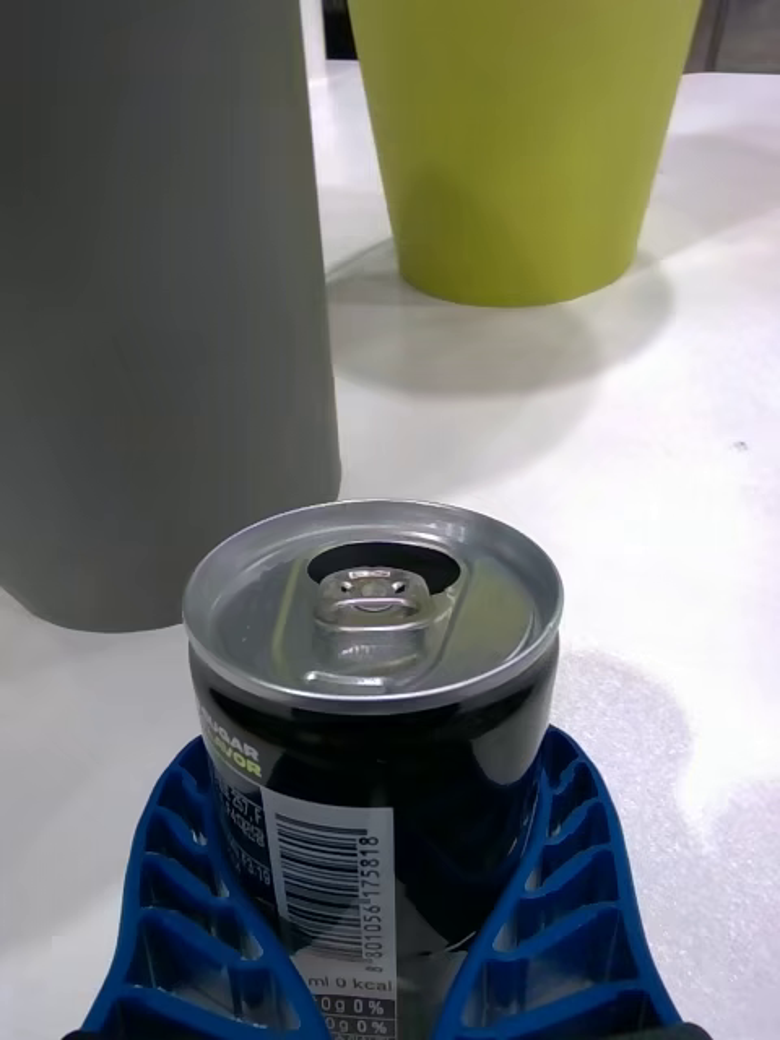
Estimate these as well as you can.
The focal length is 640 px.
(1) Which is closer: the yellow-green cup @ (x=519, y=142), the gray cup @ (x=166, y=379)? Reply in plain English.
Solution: Closer: the gray cup
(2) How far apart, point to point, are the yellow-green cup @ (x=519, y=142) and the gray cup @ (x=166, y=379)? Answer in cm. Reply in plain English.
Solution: That's roughly 24.0 cm.
